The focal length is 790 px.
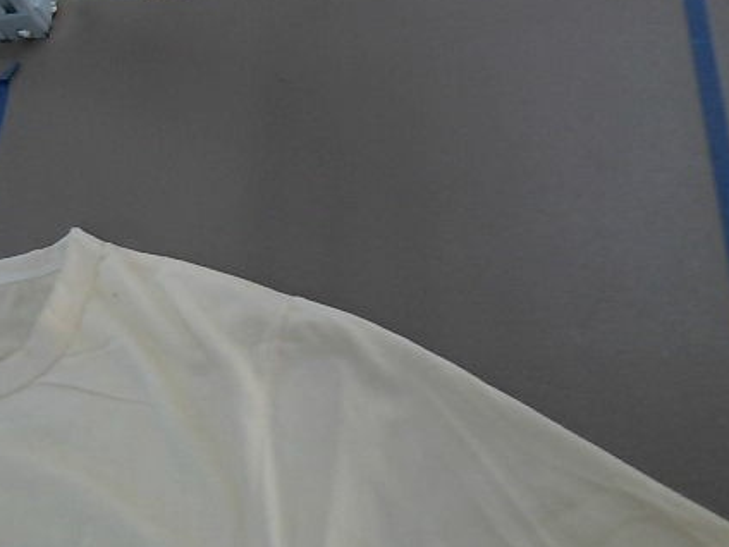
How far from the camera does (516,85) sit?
41.1 centimetres

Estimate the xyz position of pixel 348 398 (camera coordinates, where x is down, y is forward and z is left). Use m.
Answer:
(0.056, 0.359, 0.008)

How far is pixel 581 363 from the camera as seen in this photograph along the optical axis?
34.7cm

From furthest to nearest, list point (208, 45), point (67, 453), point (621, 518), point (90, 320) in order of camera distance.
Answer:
point (208, 45) → point (90, 320) → point (67, 453) → point (621, 518)

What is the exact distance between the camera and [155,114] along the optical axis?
45.0cm

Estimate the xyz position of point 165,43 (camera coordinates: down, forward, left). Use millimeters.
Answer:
(-139, 472, 120)

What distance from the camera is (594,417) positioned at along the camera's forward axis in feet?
1.105

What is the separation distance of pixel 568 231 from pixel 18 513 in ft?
0.948

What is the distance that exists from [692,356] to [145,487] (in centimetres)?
24.4

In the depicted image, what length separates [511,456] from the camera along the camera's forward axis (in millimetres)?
336

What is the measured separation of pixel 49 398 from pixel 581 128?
0.295m

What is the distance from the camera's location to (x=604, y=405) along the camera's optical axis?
33.8cm

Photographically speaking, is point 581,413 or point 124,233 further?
point 124,233

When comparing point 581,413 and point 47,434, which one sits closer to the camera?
point 581,413

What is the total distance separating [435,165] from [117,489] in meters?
0.218

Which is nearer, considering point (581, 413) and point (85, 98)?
point (581, 413)

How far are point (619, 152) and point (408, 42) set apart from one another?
0.129 m

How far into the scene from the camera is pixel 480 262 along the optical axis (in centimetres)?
37.5

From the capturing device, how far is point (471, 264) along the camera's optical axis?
0.375 meters

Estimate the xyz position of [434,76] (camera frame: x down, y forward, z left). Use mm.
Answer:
(-104, 424, -37)

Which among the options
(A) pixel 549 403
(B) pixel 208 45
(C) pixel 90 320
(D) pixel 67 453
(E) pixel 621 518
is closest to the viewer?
(E) pixel 621 518

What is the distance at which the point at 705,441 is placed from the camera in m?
0.325

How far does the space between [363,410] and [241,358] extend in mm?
65
